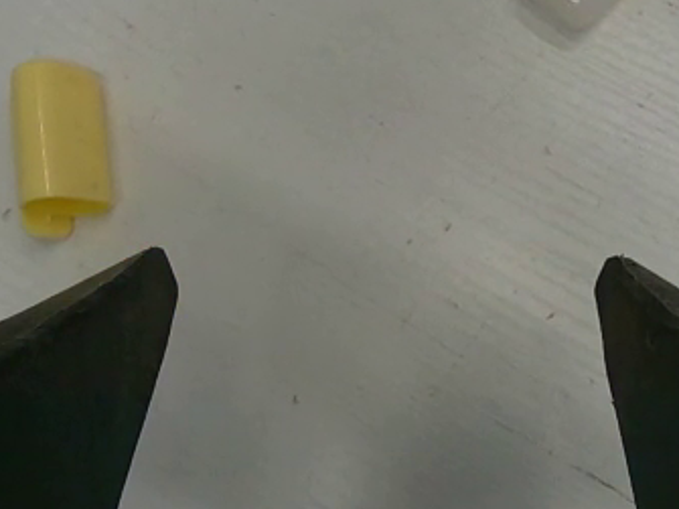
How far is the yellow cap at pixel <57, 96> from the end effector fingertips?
about 11.2 centimetres
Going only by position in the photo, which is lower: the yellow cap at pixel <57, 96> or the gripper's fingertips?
the gripper's fingertips
